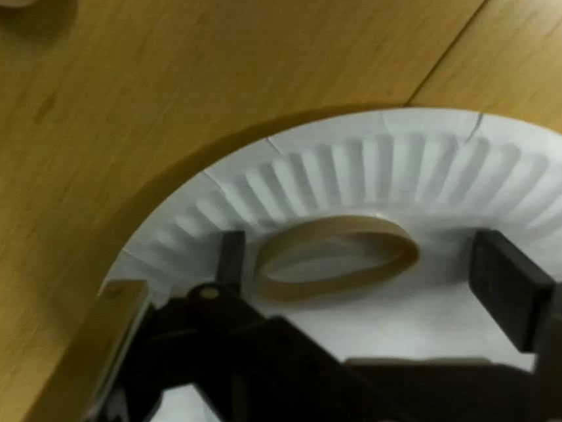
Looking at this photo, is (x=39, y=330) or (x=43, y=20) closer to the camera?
(x=43, y=20)

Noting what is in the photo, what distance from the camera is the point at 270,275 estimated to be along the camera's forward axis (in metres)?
0.172

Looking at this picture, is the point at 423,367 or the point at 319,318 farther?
the point at 319,318

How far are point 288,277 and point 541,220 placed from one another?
86 millimetres

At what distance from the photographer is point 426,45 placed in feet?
0.464

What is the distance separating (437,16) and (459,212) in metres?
0.061

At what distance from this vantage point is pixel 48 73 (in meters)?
0.154

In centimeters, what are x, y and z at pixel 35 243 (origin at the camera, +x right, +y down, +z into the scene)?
(-9.2, 1.2, 18.0)

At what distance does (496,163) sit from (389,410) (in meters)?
0.097

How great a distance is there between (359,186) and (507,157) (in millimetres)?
44

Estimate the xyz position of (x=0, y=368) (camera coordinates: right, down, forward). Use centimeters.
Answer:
(-11.9, 6.7, 20.5)

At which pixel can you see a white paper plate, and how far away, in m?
(383, 170), 0.149 m

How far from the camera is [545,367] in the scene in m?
0.086

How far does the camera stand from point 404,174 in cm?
14.9

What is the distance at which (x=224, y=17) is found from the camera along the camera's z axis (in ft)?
0.470

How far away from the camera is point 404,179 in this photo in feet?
0.493

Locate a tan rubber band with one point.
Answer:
(343, 285)

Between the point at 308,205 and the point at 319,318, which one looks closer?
the point at 308,205

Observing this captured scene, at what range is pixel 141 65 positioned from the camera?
0.495ft
